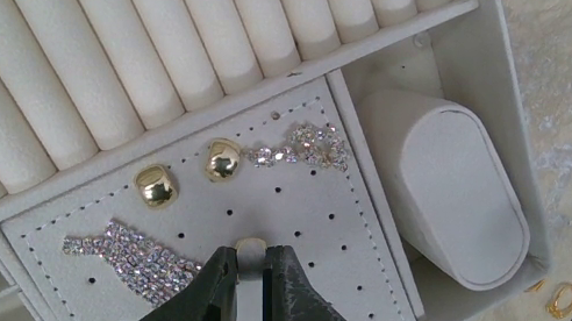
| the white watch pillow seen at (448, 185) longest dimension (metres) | 0.075 |
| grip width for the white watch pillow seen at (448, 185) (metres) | 0.038 |
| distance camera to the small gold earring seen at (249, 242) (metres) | 0.155 |
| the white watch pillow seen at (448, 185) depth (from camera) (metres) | 0.159 |
